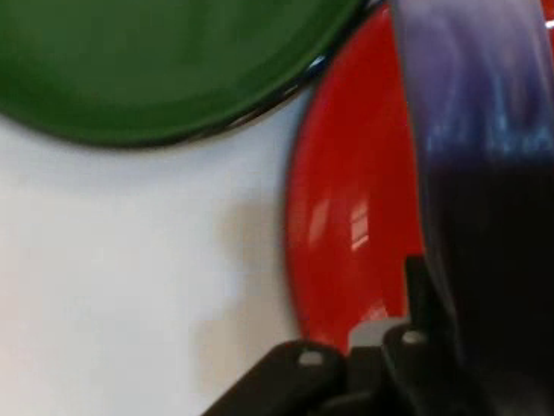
<question>How far off is the surface at (52, 73) from the surface at (199, 192)?
1. 4.8 centimetres 2. 14.9 centimetres 3. 26.2 centimetres 4. 8.5 centimetres</question>
<answer>4</answer>
<question>Check: the surface at (195, 340) nearer than 80 centimetres to camera?
1. No 2. Yes</question>
<answer>2</answer>
<question>What is the distance between the camera and the surface at (199, 192)?
1. 25.5 centimetres 2. 39.2 centimetres</question>
<answer>2</answer>
<question>distance from camera to the surface at (192, 105)?
1. 38.6 centimetres 2. 23.2 centimetres</question>
<answer>1</answer>
<question>How far is the surface at (249, 392) away from the surface at (192, 105)?
1. 26.9 centimetres 2. 14.9 centimetres 3. 48.5 centimetres 4. 87.7 centimetres</question>
<answer>1</answer>
<question>Quick check: how far is the surface at (28, 192) from the surface at (208, 195)?
1. 3.9 centimetres 2. 1.9 centimetres 3. 16.3 centimetres 4. 7.9 centimetres</question>
<answer>4</answer>
